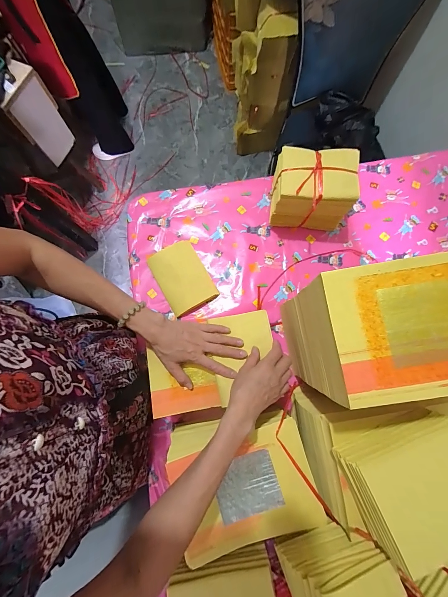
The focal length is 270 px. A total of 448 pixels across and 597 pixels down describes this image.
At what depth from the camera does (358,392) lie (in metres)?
0.30

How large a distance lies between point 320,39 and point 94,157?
124.7 centimetres

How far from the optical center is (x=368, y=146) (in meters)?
0.98

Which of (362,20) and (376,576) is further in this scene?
(362,20)

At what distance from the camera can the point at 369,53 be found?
88.0 cm

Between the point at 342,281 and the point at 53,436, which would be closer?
the point at 53,436

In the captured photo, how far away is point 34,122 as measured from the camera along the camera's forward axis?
3.354 feet

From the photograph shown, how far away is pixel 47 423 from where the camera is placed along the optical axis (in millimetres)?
246

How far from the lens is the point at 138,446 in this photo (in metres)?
0.45

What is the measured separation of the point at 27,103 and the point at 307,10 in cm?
99.7

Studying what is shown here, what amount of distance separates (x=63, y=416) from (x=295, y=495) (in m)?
0.39

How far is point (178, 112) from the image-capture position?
1606 millimetres

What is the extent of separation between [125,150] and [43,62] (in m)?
0.52

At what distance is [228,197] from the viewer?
2.260 ft

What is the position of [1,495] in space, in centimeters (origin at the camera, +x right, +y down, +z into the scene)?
(-16.2, 14.3, 19.4)

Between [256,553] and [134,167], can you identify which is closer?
[256,553]

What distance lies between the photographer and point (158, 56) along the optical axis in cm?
166.4

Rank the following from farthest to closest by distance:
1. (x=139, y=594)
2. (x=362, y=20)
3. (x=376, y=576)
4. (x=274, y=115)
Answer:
(x=274, y=115), (x=362, y=20), (x=376, y=576), (x=139, y=594)

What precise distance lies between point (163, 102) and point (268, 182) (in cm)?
135.8

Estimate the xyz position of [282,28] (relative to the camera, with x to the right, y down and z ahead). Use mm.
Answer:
(210, -976, 961)

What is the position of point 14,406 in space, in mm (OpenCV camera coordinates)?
(-172, 89, 218)

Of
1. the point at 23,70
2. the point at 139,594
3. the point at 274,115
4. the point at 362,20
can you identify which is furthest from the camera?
the point at 274,115

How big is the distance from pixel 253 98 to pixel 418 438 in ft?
4.64
